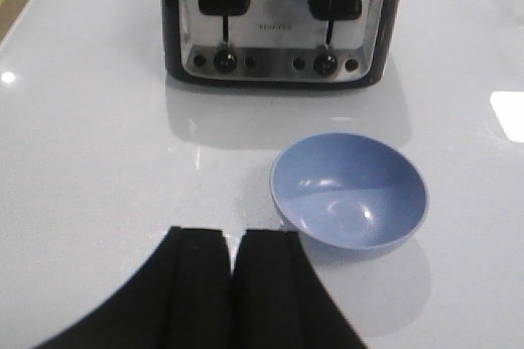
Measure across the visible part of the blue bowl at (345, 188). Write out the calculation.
Actual size ≈ 13.3 cm
Opposite edges: (274, 163), (422, 219)
Size in pixels = √((422 - 274)² + (219 - 163)²) = 158 px
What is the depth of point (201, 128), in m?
0.559
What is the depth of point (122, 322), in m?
0.079
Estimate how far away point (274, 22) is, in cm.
53.7
